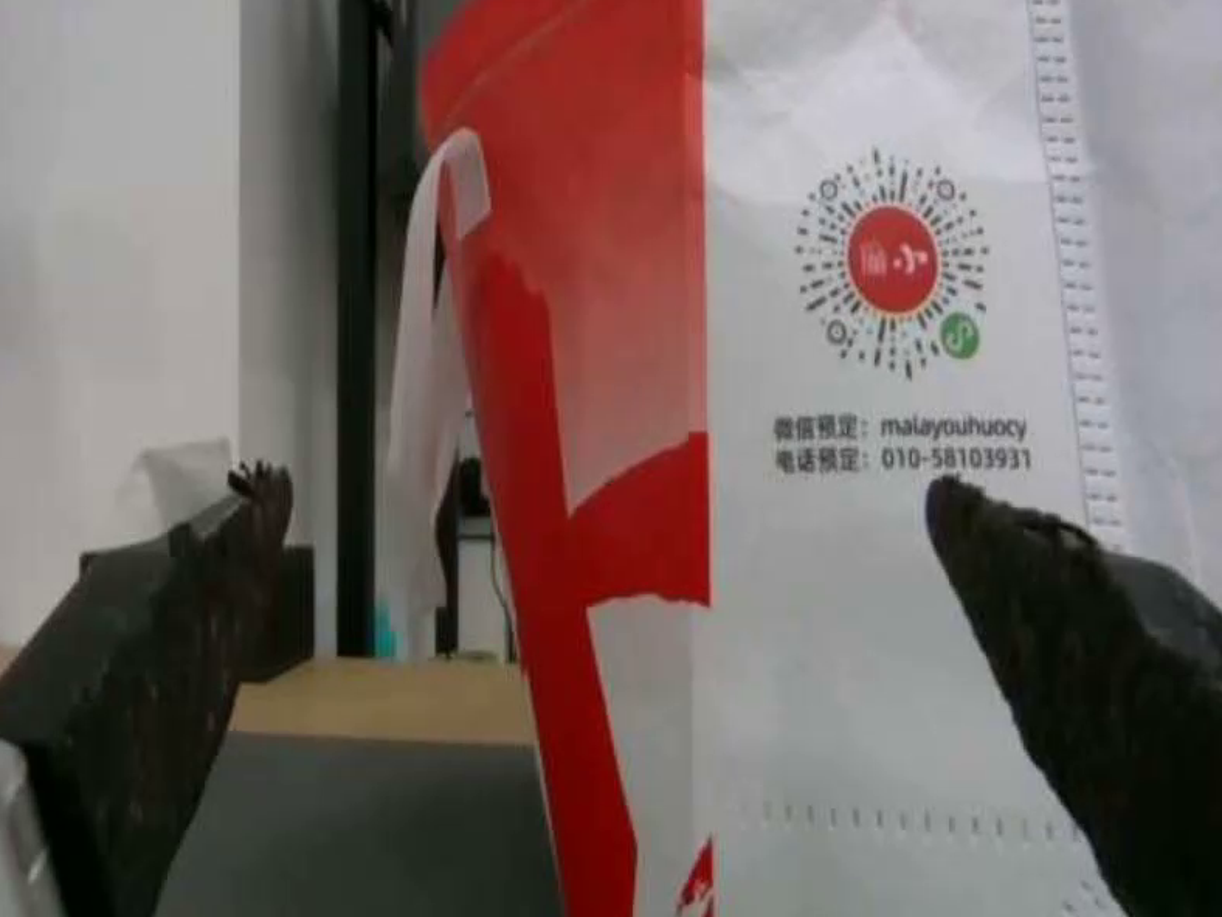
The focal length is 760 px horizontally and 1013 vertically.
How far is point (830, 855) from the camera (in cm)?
17.1
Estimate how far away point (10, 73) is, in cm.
90.0
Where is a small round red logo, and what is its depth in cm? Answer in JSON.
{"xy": [894, 249], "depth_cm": 18.3}
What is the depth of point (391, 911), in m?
0.36
